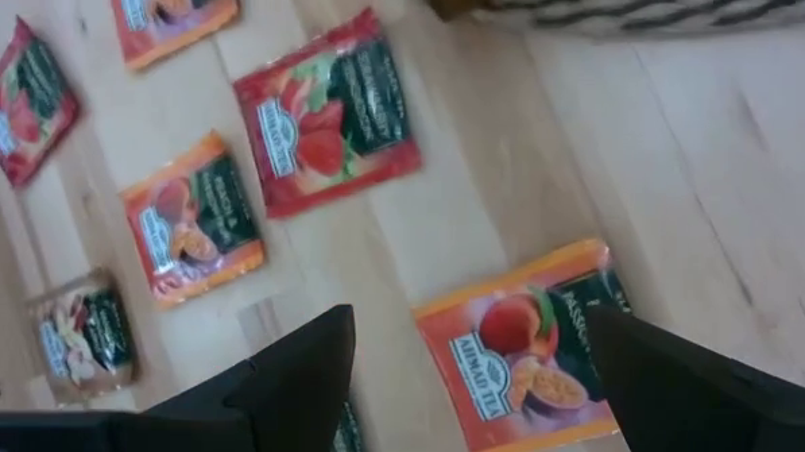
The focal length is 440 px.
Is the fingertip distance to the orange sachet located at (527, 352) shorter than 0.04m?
no

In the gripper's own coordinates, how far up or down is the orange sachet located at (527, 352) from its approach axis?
0.036m down

